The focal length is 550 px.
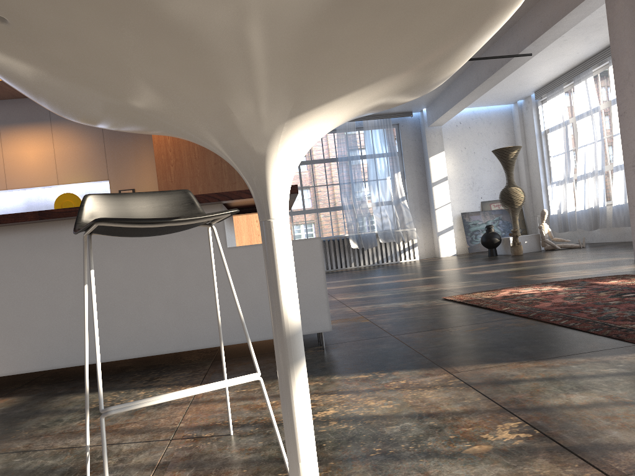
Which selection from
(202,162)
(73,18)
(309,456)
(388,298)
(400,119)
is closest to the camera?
(73,18)

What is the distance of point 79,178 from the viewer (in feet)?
18.2

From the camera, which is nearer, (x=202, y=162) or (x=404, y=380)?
(x=404, y=380)

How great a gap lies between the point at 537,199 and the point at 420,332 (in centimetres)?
1242

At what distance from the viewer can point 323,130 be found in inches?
36.7

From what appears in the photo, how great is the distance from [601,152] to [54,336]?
11.6 meters

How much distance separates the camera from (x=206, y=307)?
10.2ft

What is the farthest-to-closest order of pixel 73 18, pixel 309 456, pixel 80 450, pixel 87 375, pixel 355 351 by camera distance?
pixel 355 351 → pixel 80 450 → pixel 87 375 → pixel 309 456 → pixel 73 18

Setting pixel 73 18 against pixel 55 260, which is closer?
pixel 73 18

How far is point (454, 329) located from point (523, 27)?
734 cm

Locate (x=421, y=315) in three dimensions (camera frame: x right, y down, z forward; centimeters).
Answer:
(61, 50, 414)

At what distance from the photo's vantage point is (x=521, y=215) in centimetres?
1528

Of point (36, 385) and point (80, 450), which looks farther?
point (36, 385)

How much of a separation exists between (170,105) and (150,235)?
82 cm

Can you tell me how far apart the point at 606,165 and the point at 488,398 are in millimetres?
11637

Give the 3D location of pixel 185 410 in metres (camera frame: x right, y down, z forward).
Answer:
(-0.63, 0.65, 2.23)

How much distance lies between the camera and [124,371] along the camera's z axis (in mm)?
3273

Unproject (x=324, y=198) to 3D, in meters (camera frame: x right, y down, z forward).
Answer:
(-0.45, -1.37, 14.64)

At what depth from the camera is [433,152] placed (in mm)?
14683

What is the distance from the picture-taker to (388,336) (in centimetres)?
340

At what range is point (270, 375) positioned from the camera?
106 inches

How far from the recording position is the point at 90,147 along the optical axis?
18.3ft

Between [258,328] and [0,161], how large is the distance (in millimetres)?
3946
